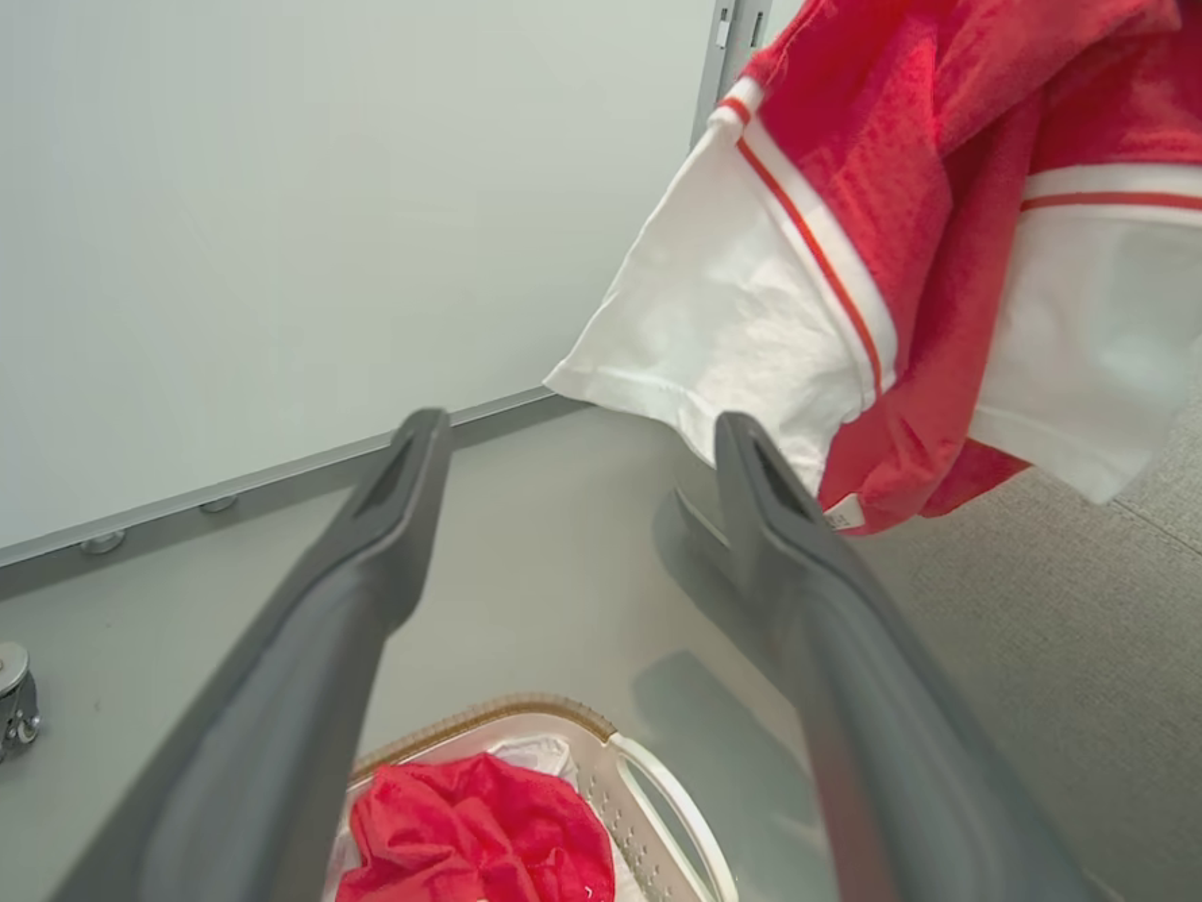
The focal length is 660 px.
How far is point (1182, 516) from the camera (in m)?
0.355
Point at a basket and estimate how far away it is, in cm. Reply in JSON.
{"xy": [613, 762], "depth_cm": 41.2}
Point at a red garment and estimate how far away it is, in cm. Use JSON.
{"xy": [476, 829], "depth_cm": 37.3}
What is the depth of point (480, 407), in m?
0.798
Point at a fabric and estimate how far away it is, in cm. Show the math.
Location: (1010, 168)
Opposite edges: (737, 82), (1185, 390)
Span in pixels = sqrt((1185 - 737)^2 + (390 - 82)^2) = 544 px
True span: about 16.8 cm
Distance from the camera = focal length * true span / span in pixels = 660 * 16.8 / 544 = 20.4 cm
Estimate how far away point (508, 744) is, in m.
0.427
